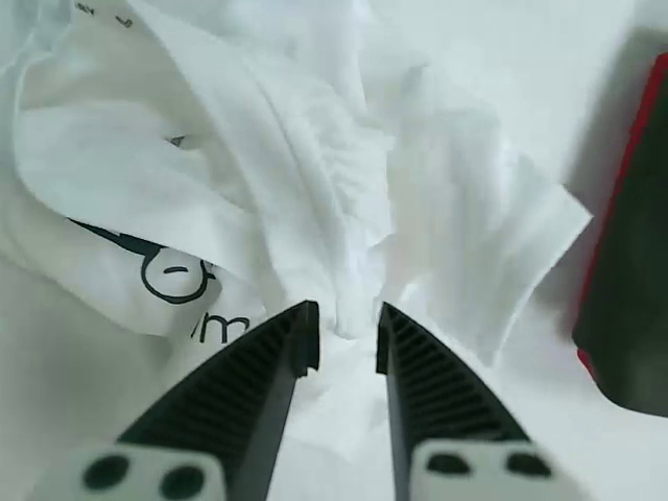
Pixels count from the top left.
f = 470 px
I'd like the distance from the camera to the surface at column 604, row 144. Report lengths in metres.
0.200 m
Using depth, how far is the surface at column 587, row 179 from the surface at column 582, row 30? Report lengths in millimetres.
60 mm
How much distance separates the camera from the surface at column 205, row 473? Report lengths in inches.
2.9 in
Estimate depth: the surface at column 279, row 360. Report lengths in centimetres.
10.8 cm
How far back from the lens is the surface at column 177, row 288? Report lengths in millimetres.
200 mm
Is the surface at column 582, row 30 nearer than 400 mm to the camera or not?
yes
